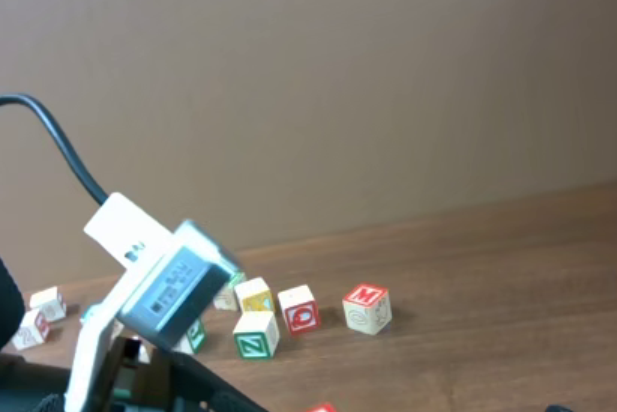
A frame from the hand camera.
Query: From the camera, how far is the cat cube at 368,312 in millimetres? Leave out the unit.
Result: 419
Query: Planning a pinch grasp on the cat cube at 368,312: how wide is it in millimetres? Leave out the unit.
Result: 41
